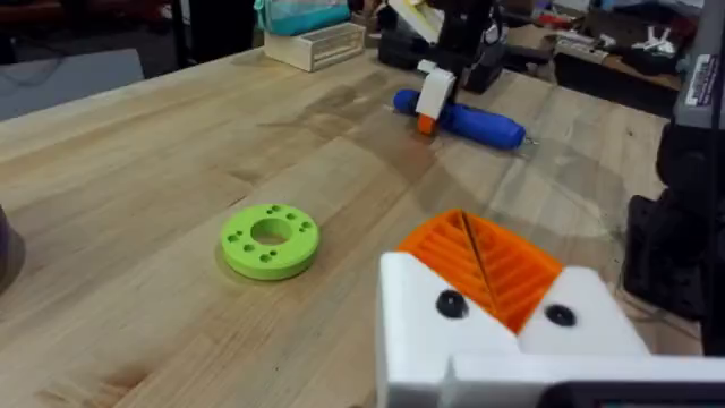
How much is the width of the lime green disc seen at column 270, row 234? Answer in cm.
8.6 cm.
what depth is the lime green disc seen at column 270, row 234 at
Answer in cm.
39.9 cm.
